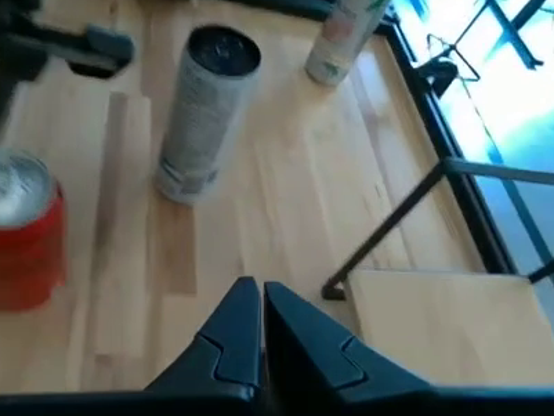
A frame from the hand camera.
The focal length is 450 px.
Range to the surface at x=133, y=190? -> 40.6 cm
does the surface at x=521, y=72 sit closer to the lens than the surface at x=278, y=46 does -> No
How far does the surface at x=163, y=277 lie from the point of view of this shot? -> 36.8 cm
Out of the surface at x=160, y=264 and the surface at x=311, y=257, which one is the farther away? -> The surface at x=311, y=257
Give me the range from the camera to the surface at x=235, y=224. -> 42.6 cm
How much is the distance from the surface at x=311, y=257 to the surface at x=235, y=224? -> 7.9 cm
